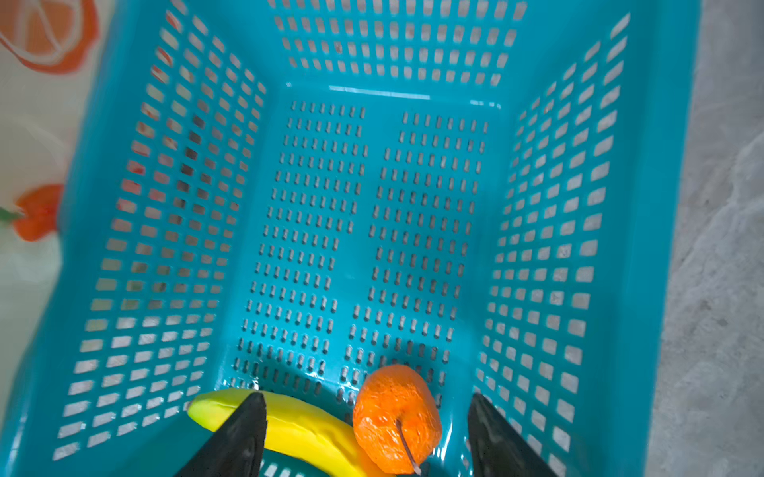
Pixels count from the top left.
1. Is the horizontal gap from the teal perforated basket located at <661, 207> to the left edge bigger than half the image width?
yes
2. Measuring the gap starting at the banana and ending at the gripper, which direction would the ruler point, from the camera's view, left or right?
right
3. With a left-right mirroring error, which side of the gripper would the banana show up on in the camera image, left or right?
right
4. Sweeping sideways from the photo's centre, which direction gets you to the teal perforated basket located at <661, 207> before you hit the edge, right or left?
right
